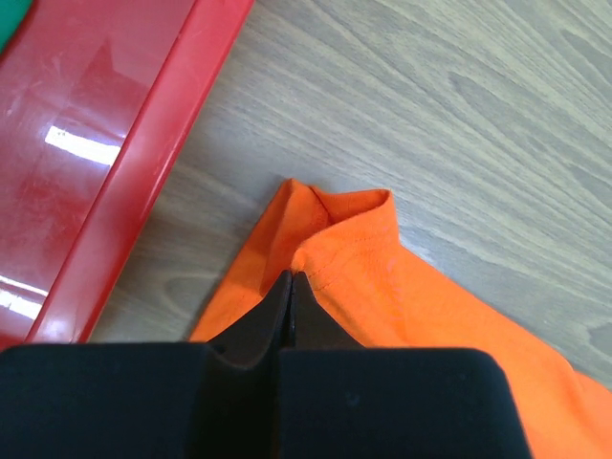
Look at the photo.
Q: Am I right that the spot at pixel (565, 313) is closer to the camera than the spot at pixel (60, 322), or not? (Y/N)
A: N
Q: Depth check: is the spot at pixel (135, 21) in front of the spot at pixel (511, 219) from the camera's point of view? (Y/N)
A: Y
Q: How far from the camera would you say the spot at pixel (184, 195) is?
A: 18.0 cm
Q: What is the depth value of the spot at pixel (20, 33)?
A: 15.0 cm
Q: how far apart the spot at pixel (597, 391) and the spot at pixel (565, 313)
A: 6.9 cm
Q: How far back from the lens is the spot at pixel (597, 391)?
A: 27.8 cm
